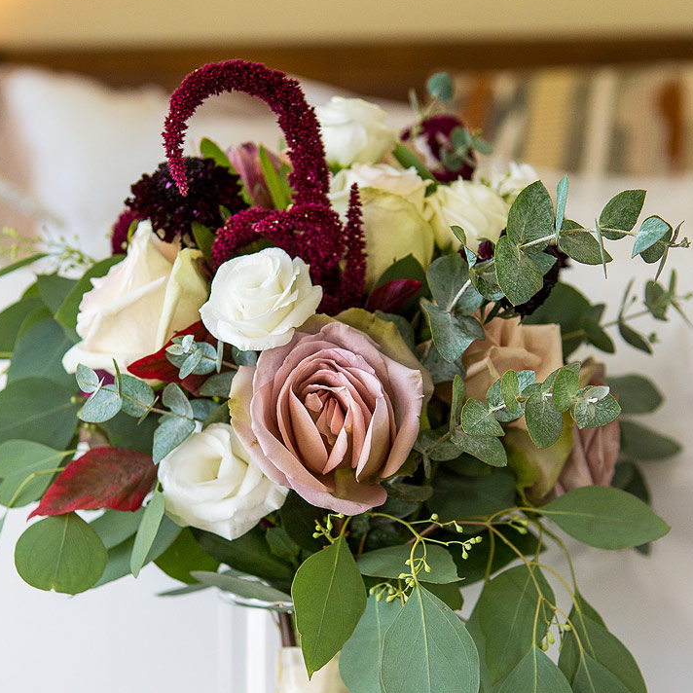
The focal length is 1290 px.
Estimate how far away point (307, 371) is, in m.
0.53
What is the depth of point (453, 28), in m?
1.60
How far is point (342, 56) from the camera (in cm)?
157.5
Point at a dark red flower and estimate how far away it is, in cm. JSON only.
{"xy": [307, 184], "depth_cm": 55.2}
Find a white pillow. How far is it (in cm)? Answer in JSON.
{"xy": [101, 137], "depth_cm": 153.1}
